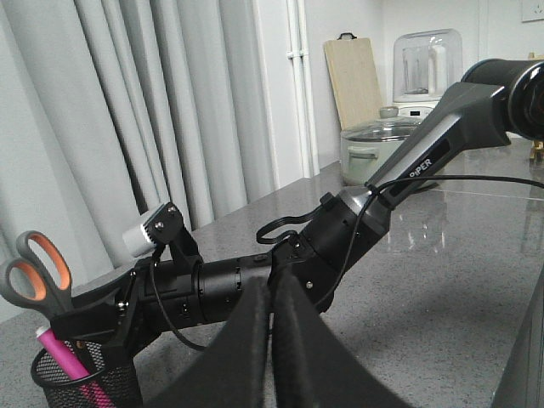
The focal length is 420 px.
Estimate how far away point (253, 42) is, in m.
1.03
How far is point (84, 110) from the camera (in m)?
0.73
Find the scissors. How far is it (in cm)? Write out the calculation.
Location: (52, 299)
Endpoints: (11, 259), (71, 293)
Size in the image = √((71 - 11)² + (293 - 259)²) = 69 px
Physical size ≈ 6.3 cm
Distance = focal length · physical size / size in the image = 420 · 6.3 / 69 = 38.3 cm
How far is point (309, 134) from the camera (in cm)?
121.4
